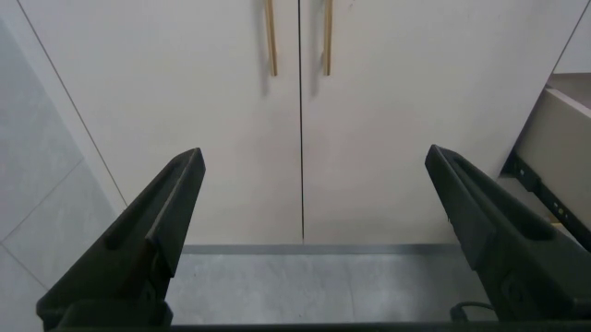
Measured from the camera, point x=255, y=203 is 65.9 cm away.
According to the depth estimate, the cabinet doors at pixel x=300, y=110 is 52.0 cm from the camera.
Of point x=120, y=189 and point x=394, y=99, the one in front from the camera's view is point x=394, y=99.
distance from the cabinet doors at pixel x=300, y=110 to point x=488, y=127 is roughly 33.4 cm
